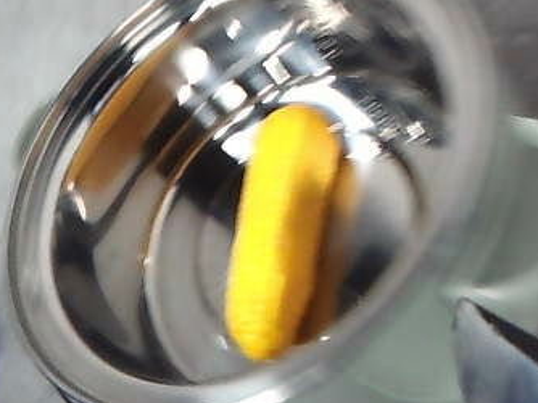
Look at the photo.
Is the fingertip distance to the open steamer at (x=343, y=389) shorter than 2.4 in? No.
